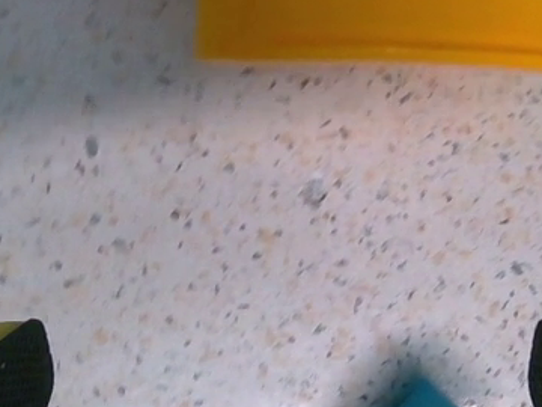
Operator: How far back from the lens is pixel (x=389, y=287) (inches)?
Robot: Around 7.2 inches.
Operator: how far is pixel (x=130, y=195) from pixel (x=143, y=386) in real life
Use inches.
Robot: Around 2.1 inches.
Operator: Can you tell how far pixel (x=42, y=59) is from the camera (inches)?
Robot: Around 6.0 inches.
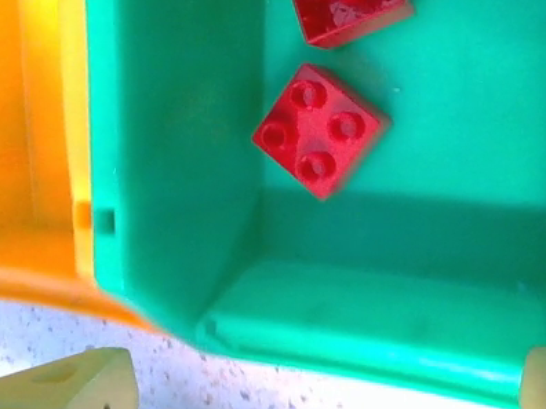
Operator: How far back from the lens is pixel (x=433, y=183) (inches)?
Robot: Around 6.9 inches.
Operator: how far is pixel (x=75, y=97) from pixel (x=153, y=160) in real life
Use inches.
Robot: Around 1.0 inches.
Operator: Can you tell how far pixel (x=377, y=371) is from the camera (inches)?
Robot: Around 6.4 inches.
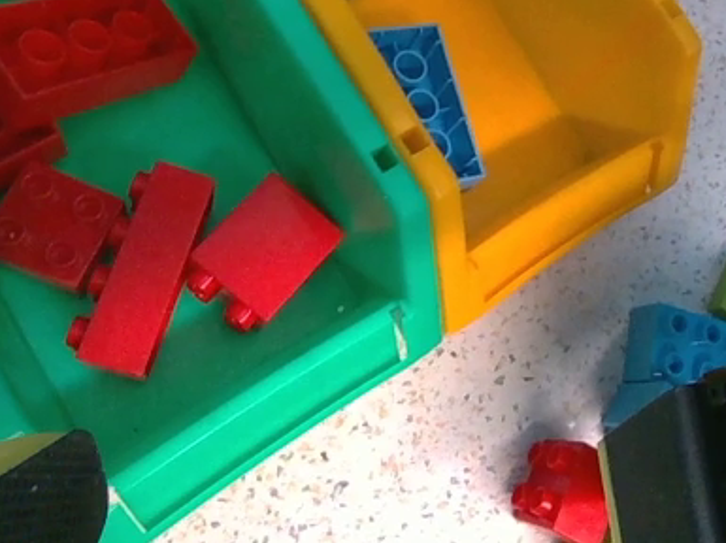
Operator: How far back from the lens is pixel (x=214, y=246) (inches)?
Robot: Around 9.2 inches.
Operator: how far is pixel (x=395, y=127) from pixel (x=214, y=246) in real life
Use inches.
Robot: Around 2.7 inches.
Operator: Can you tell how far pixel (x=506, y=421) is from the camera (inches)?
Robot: Around 11.1 inches.
